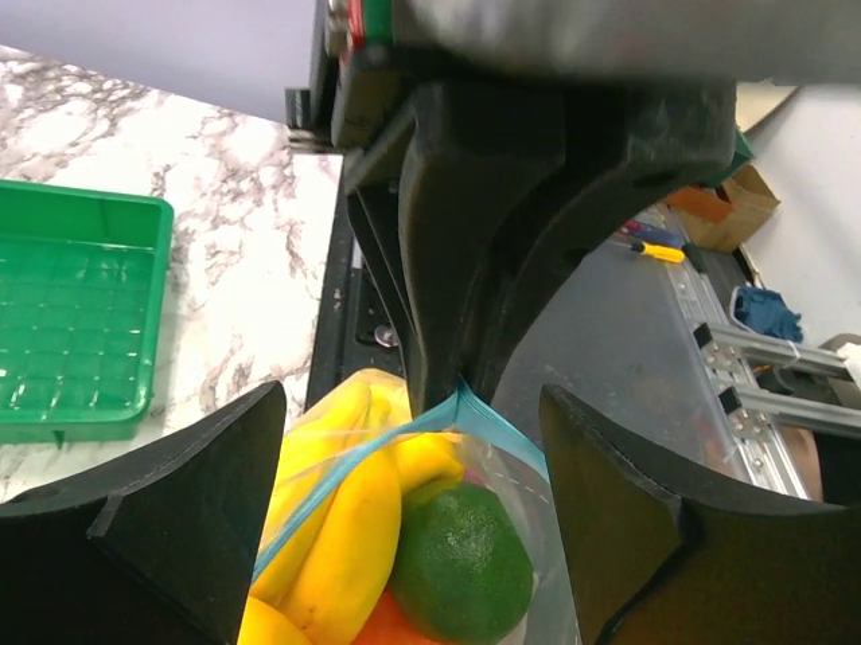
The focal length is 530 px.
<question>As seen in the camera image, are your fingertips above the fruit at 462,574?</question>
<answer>Yes.</answer>
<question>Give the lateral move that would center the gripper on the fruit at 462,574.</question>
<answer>Right: 0.018 meters.</answer>
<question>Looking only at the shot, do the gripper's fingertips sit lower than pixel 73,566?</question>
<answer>No.</answer>
